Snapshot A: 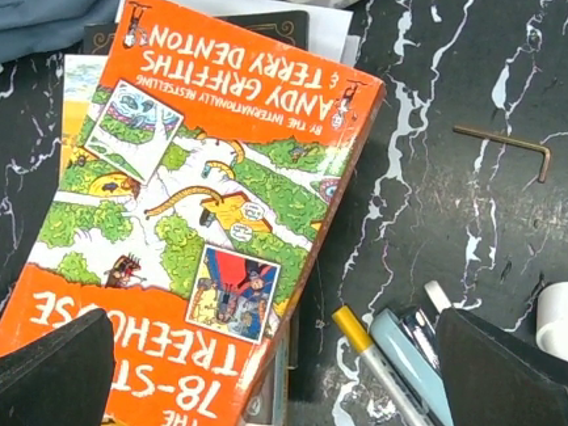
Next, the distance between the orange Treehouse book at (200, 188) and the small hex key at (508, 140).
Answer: approximately 7.8 in
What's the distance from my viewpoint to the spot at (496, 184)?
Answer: approximately 14.0 in
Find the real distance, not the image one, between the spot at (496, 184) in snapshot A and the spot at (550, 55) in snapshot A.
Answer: approximately 3.3 in
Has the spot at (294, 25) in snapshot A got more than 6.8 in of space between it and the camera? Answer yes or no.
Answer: yes
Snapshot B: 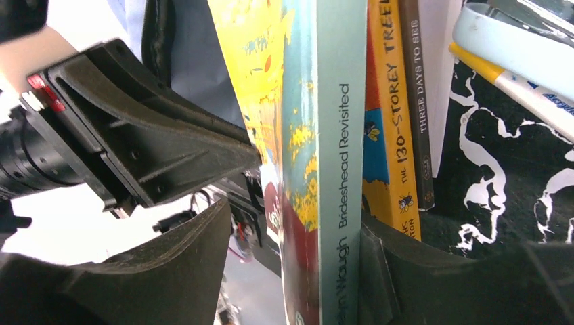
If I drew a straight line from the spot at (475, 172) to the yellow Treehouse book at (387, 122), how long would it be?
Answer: approximately 3.4 in
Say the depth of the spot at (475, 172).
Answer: approximately 7.0 in
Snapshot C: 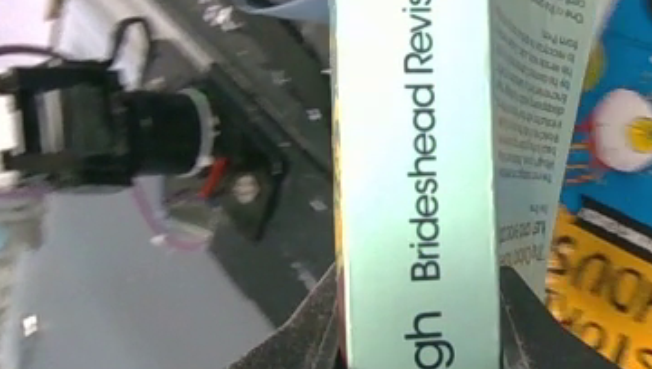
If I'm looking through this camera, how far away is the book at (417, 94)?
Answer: approximately 3.9 in
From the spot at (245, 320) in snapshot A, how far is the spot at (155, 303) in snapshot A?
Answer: approximately 1.8 in
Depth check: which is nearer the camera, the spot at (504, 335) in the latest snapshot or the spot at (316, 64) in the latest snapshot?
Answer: the spot at (504, 335) in the latest snapshot
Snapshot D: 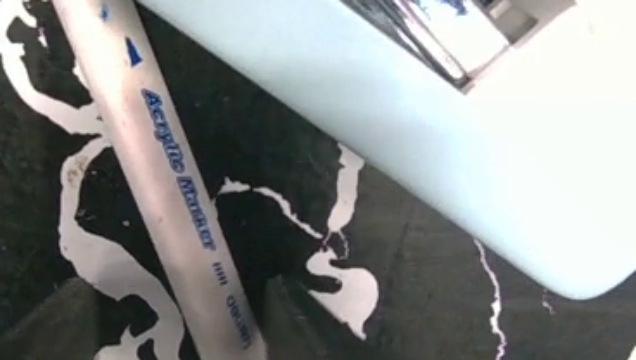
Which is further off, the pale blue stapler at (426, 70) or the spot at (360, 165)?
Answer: the spot at (360, 165)
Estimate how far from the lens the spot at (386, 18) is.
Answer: approximately 4.3 in
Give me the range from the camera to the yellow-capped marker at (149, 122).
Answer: approximately 4.9 in
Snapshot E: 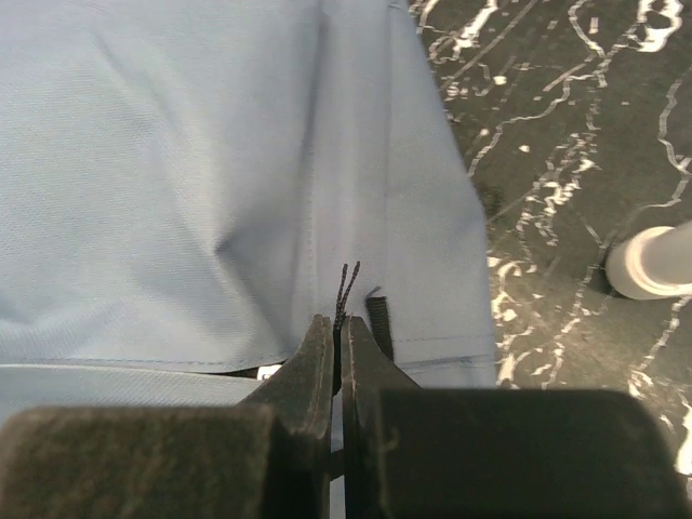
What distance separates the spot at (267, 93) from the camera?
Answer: approximately 6.9 in
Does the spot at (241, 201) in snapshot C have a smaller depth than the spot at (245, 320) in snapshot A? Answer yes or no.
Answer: no
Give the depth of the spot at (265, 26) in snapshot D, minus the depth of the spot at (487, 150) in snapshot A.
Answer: -10.1 in
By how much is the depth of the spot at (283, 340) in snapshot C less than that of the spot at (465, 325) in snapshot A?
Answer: 0.9 in
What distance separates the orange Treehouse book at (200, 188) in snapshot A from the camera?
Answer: approximately 10.7 in
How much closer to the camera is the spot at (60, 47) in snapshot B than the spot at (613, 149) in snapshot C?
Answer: 3.2 in
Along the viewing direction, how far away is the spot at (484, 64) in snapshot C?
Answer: approximately 3.9 in
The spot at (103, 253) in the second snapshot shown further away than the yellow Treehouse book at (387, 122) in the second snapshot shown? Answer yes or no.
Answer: yes
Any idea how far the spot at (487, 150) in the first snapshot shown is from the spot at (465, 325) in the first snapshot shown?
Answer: approximately 10.1 in
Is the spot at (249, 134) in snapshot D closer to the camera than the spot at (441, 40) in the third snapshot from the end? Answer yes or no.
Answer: no
